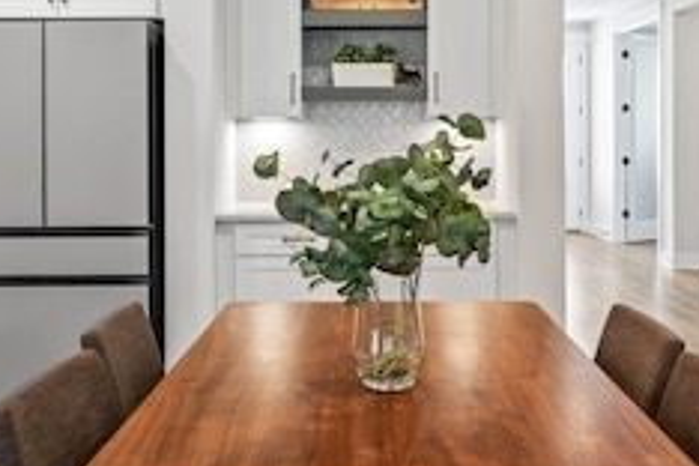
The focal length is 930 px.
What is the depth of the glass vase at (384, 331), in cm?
173.0
